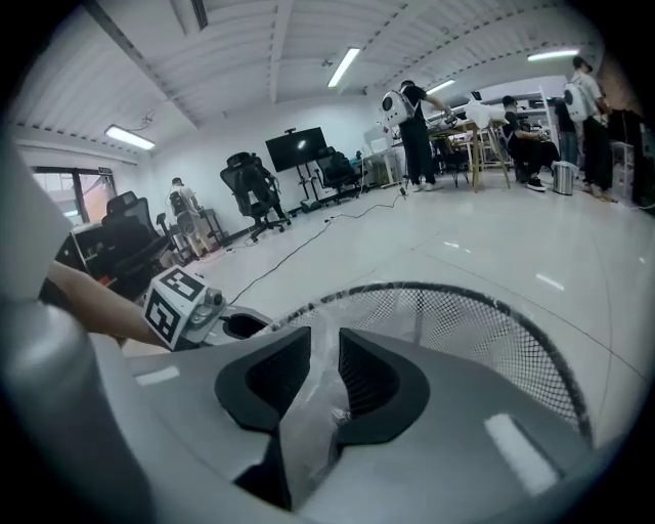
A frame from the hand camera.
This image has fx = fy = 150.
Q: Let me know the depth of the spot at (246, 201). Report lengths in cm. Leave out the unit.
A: 180.5
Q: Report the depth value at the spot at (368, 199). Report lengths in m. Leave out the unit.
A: 2.328
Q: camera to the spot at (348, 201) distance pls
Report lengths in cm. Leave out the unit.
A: 274.3
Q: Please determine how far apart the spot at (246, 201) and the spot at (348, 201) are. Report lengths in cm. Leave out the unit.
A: 175.0
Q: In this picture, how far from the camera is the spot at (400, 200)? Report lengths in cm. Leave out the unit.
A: 165.4
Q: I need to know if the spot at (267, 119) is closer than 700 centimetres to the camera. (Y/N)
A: Y
